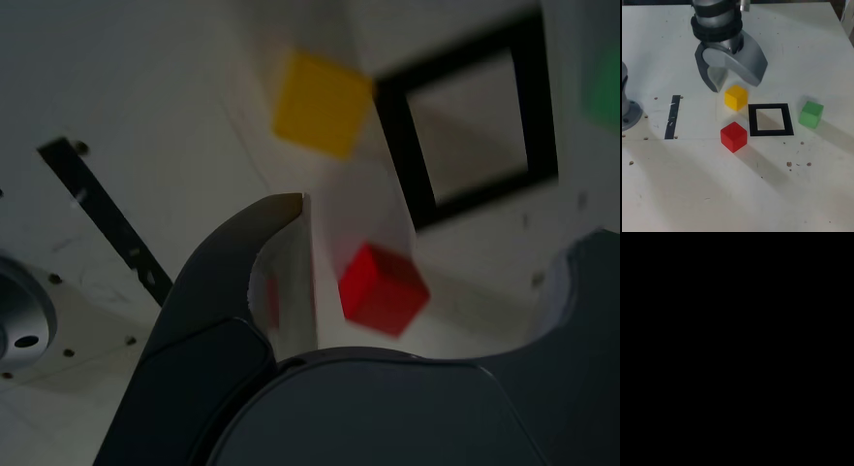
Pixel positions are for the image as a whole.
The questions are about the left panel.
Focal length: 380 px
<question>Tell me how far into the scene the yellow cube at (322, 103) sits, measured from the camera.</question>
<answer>17.7cm</answer>
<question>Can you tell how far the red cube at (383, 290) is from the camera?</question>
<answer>24.0cm</answer>
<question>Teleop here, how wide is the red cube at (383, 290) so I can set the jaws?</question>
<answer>5.7cm</answer>
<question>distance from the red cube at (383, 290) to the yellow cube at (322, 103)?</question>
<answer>12.3cm</answer>
